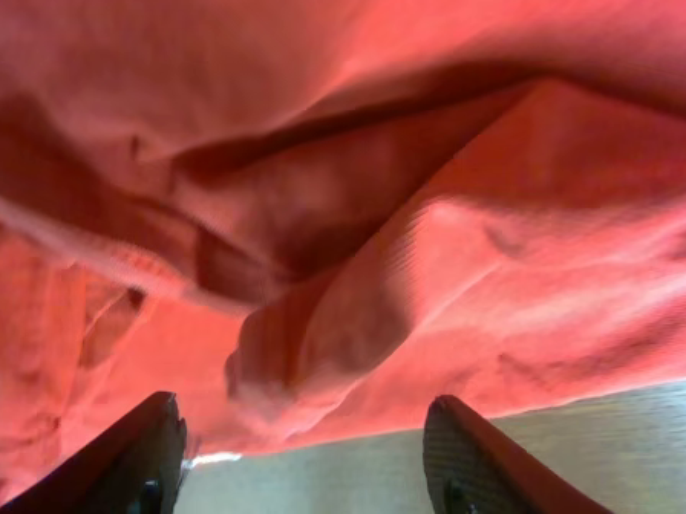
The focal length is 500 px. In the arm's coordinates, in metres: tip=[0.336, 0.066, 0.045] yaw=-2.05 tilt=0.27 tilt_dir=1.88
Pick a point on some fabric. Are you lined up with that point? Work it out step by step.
Fabric: pixel (322, 193)
Spot straight below the gripper: (317, 348)
Gap right in the picture ≈ -0.003 m
Gap up in the picture ≈ 0.028 m
Picture right, in the arm's axes = (cos(yaw), sin(yaw)) = (cos(-2.05), sin(-2.05)) = (-0.461, -0.887)
Picture up, in the arm's axes = (-sin(yaw), cos(yaw)) = (0.887, -0.461)
Move = gap right × picture right + gap up × picture up = -0.003 × (-0.461, -0.887) + 0.028 × (0.887, -0.461) = (0.026, -0.010) m
New position = tip + move = (0.336, 0.066) + (0.026, -0.010) = (0.362, 0.056) m
Length of the move = √(0.026² + (-0.010)²) = 0.028 m
Lined up (within 0.02 m)? 0.028 ≥ 0.02, so no
